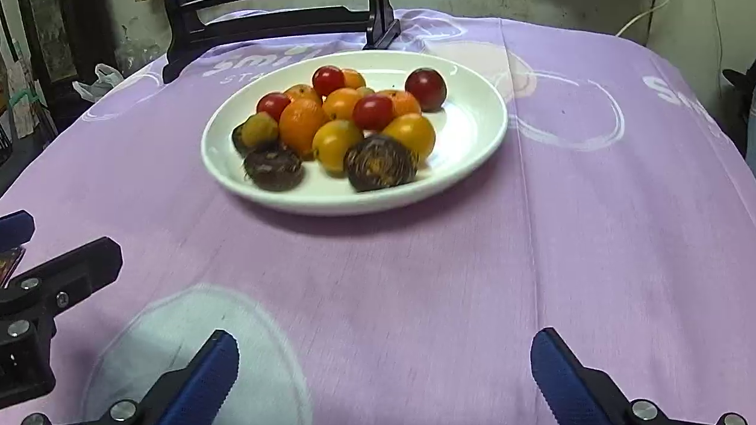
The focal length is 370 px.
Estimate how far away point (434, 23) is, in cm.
50.8
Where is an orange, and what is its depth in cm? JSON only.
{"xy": [305, 116], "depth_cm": 26.4}
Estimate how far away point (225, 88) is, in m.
0.41
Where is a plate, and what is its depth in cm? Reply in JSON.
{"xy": [472, 121], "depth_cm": 30.6}
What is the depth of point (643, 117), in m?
0.31
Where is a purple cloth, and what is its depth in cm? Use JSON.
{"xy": [616, 222], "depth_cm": 22.3}
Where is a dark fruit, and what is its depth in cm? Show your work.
Pixel: (378, 162)
Edge pixels: (344, 167), (413, 156)
Size in pixels = √((413 − 344)² + (167 − 156)²) = 70 px
Real size ≈ 4.5 cm
Distance = focal length × real size ÷ size in pixels = 370 × 4.5 ÷ 70 = 23.8 cm
